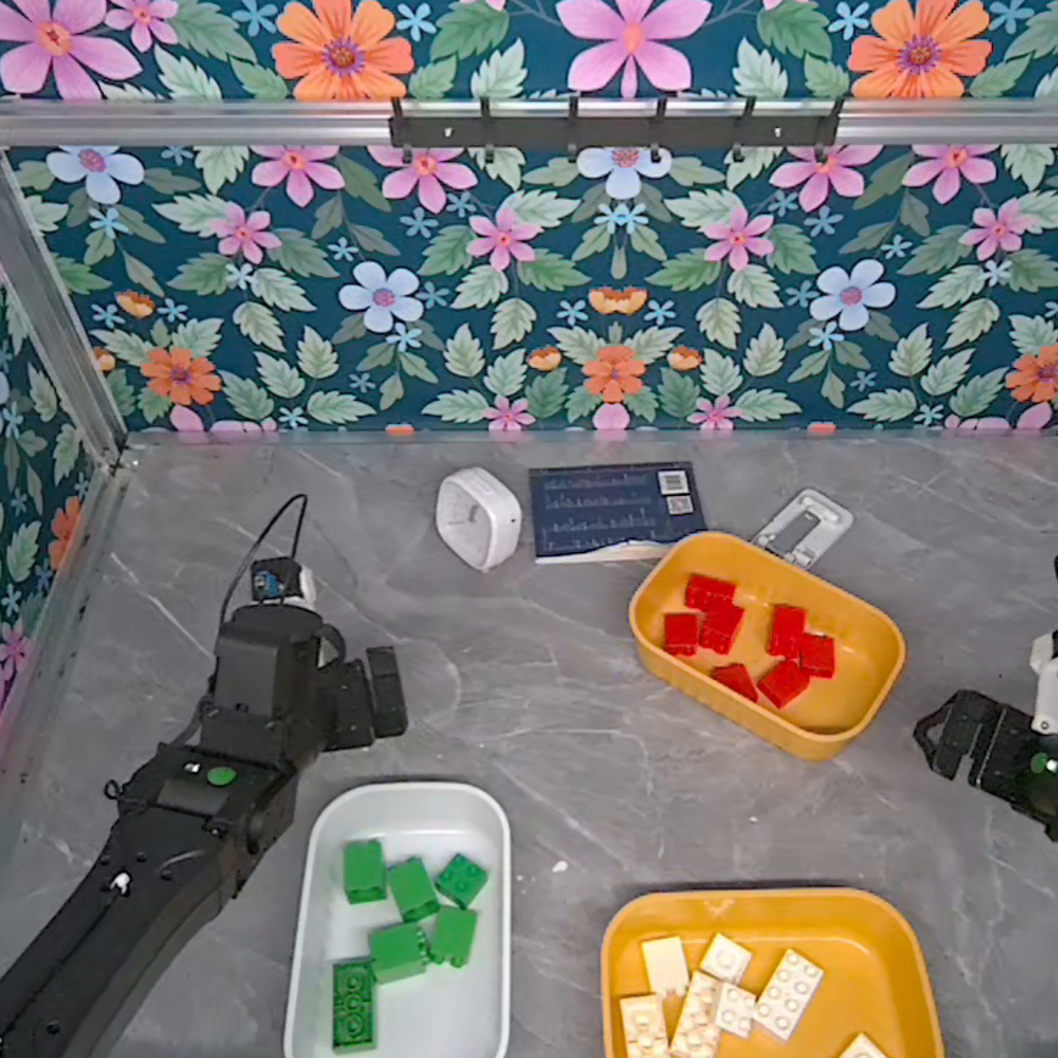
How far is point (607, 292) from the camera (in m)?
1.111
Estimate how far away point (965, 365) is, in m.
1.184
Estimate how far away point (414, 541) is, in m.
1.133
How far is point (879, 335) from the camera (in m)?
1.156
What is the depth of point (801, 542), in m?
1.104
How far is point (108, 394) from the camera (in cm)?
121.2
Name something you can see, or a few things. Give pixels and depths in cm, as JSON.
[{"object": "red lego brick", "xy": [787, 624], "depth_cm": 103.5}, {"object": "red lego brick", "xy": [713, 600], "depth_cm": 105.2}, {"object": "dark blue book", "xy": [578, 513], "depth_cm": 113.9}]
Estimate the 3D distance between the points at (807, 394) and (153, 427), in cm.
76.9
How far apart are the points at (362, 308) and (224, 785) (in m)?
0.656
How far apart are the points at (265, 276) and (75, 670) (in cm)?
43.9
